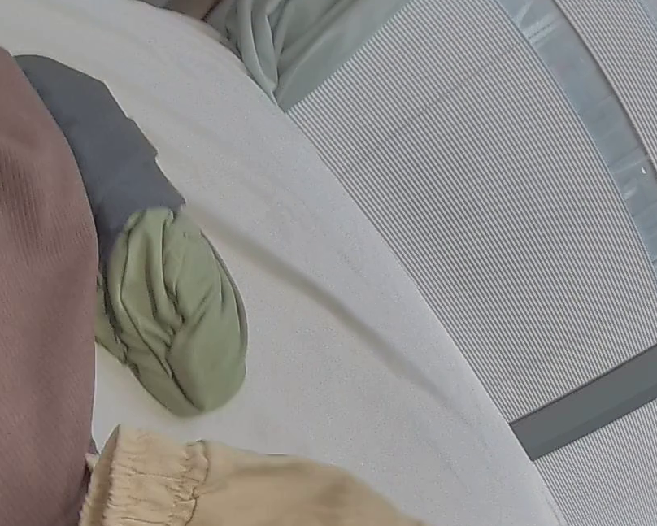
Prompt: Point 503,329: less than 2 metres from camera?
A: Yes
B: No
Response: A: Yes

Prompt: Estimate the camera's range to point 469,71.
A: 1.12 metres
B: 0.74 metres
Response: A: 1.12 metres

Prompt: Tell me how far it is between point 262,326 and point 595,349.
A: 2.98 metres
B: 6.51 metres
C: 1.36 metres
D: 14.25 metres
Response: C: 1.36 metres

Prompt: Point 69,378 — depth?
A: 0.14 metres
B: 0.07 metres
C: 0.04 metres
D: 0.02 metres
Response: A: 0.14 metres

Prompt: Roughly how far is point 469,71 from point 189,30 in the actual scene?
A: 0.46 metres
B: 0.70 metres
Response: B: 0.70 metres

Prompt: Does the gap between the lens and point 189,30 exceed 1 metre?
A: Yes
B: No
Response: B: No

